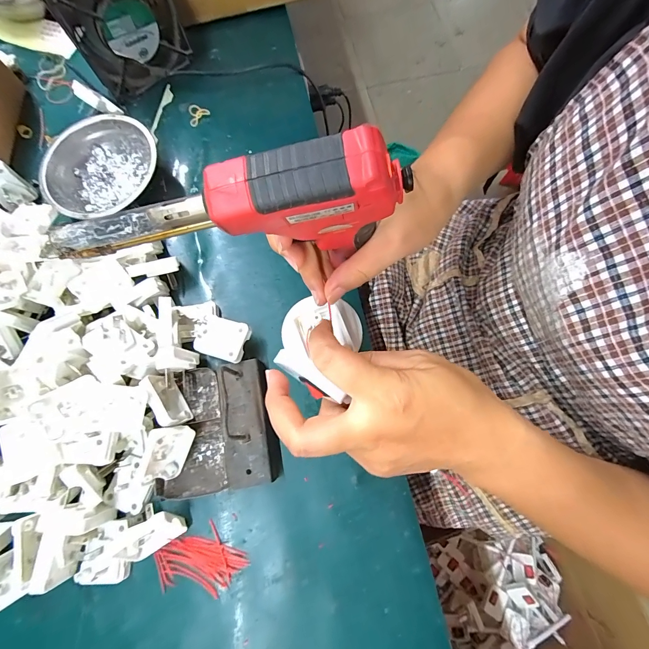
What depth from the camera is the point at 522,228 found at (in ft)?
0.809

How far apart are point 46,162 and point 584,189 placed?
495 mm

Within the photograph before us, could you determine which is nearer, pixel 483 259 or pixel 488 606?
pixel 483 259

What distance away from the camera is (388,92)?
4.415 feet

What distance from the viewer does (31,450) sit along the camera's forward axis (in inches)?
10.58

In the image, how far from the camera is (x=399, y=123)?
1.407 meters

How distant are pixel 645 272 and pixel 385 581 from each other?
11.52 inches

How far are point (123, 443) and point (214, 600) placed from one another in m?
0.154

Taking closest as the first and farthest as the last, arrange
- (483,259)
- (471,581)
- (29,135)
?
1. (483,259)
2. (29,135)
3. (471,581)

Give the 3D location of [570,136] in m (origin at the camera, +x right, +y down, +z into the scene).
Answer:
(0.155, -0.118, 0.209)

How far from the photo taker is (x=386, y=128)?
1398 millimetres

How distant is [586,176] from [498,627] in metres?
0.780

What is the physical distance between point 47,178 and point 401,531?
1.664 ft

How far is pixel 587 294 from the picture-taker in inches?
7.66

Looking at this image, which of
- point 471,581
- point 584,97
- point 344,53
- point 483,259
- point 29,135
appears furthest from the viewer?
point 344,53

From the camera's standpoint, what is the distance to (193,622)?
0.276 m

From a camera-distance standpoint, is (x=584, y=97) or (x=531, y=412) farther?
(x=531, y=412)

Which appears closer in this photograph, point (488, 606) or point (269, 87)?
point (269, 87)

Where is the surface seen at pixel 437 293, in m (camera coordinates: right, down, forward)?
(0.130, -0.036, 0.382)

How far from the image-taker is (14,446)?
0.268 meters

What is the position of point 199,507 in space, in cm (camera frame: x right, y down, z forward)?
(-11.4, 16.7, 30.3)

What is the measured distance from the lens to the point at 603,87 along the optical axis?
19.2 cm

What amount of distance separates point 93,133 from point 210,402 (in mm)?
337
